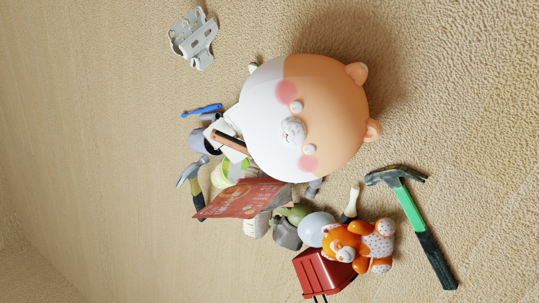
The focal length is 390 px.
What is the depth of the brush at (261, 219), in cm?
111.5
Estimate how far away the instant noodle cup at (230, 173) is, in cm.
114.3
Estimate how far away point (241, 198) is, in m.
0.88
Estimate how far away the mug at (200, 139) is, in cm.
112.7
